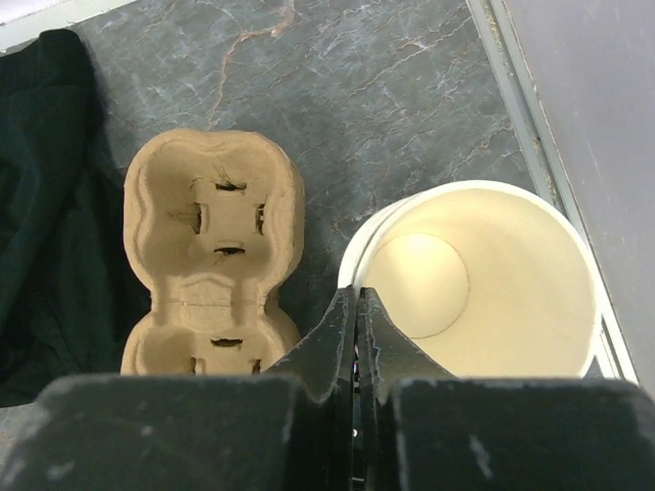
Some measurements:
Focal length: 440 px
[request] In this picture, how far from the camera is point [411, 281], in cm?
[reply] Looks like 20.6 centimeters.
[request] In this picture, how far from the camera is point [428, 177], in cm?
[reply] Looks like 34.3 centimeters.
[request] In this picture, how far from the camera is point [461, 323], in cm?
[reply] Looks like 20.0 centimeters.
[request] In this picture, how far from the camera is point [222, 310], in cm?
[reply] Looks like 27.4 centimeters.
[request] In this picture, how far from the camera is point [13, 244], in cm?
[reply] Looks like 29.6 centimeters.
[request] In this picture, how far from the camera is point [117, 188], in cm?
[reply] Looks like 34.4 centimeters.
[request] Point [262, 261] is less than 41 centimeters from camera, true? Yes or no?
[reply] yes
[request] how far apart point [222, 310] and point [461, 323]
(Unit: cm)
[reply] It comes to 14.5 centimeters.
